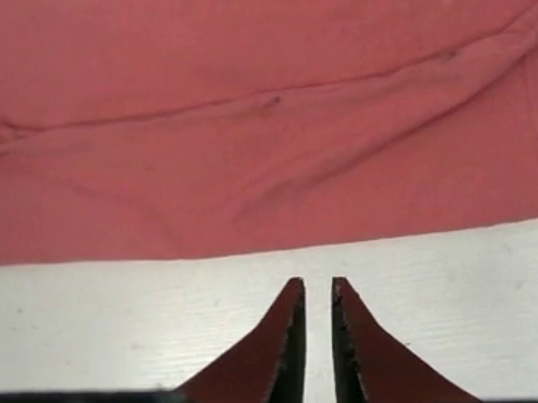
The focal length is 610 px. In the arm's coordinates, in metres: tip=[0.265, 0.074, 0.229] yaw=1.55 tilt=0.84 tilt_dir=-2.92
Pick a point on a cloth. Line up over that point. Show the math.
Cloth: pixel (114, 42)
Going straight down, the gripper lands at: (418, 211)
Error right in the picture ~ -0.199 m
Error up in the picture ~ 0.108 m
Picture right, in the arm's axes = (cos(yaw), sin(yaw)) = (cos(1.55), sin(1.55)) = (0.021, 1.000)
Picture up, in the arm's axes = (-sin(yaw), cos(yaw)) = (-1.000, 0.021)
Move = error right * picture right + error up * picture up = -0.199 * (0.021, 1.000) + 0.108 * (-1.000, 0.021) = (-0.112, -0.197) m
New position = tip + move = (0.265, 0.074) + (-0.112, -0.197) = (0.153, -0.123) m
Length of the move = sqrt((-0.112)**2 + (-0.197)**2) = 0.227 m
Already lined up (within 0.02 m)? 0.227 >= 0.02, so no
